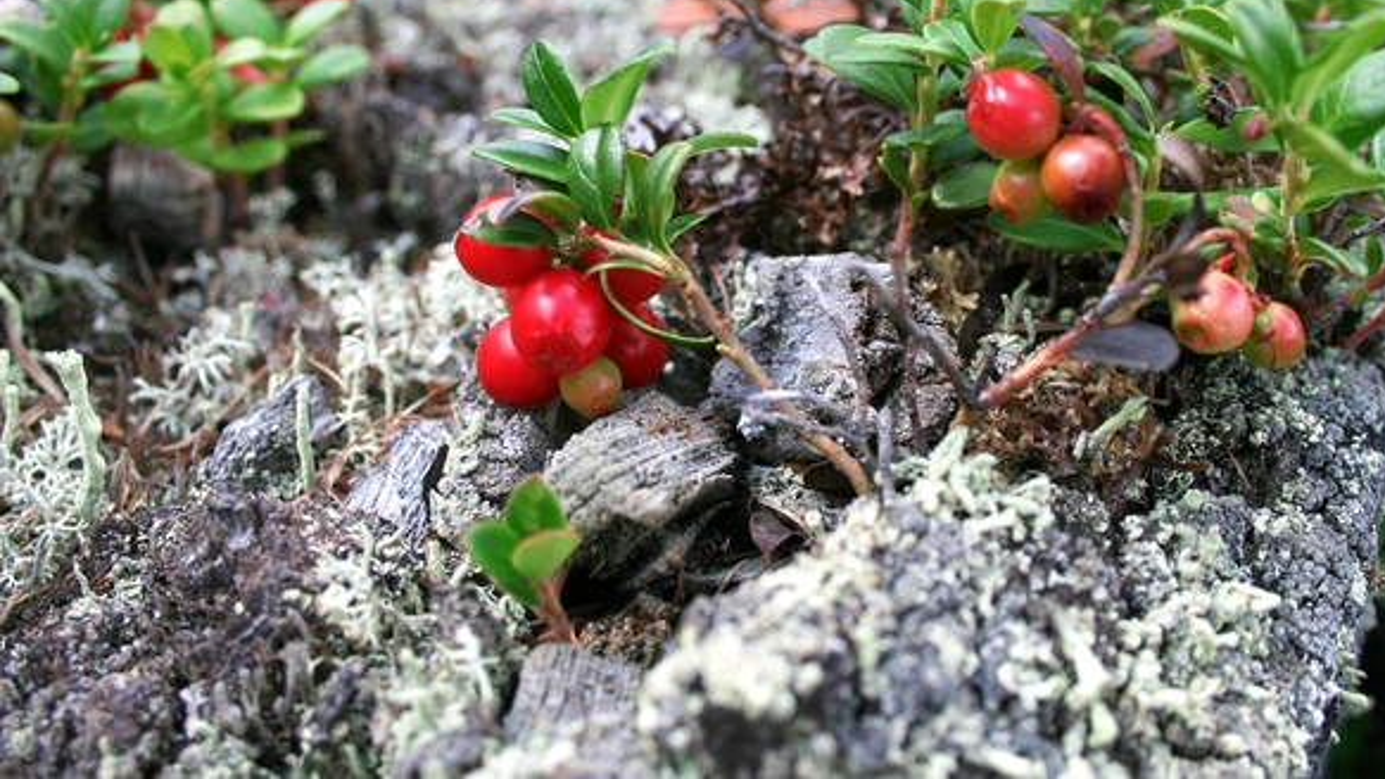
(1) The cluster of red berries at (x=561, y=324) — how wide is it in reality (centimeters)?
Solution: 1.5 cm.
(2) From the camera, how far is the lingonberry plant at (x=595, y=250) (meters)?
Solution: 0.142 m.
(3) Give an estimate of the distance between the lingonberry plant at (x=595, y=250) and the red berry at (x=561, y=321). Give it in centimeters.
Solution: 0.7 cm.
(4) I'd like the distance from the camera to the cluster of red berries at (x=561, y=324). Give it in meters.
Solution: 0.138 m.
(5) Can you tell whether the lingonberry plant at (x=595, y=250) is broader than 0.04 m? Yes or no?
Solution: No.
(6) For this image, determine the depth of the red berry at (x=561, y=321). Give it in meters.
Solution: 0.138 m.
